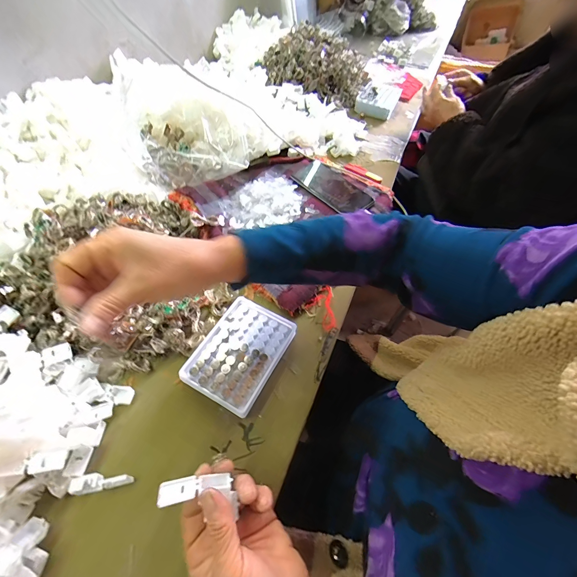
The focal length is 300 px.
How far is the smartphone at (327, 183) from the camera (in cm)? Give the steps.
Edge pixels: (303, 166), (364, 210)
Physical size across the line of sight ≈ 14.3 cm
Size in the image = √((364 - 303)² + (210 - 166)²) = 75 px
Distance = focal length × physical size / size in the image = 300 × 14.3 / 75 = 57.2 cm
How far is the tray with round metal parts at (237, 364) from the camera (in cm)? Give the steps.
Edge pixels: (264, 307), (209, 398)
Physical size across the line of sight ≈ 13.6 cm
Size in the image = √((264 - 209)² + (398 - 307)²) = 106 px
Distance = focal length × physical size / size in the image = 300 × 13.6 / 106 = 38.5 cm
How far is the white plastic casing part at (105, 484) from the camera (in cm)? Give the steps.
Edge pixels: (67, 491), (134, 477)
Physical size across the line of sight ≈ 6.9 cm
Size in the image = √((134 - 67)² + (491 - 477)²) = 68 px
Distance = focal length × physical size / size in the image = 300 × 6.9 / 68 = 30.4 cm
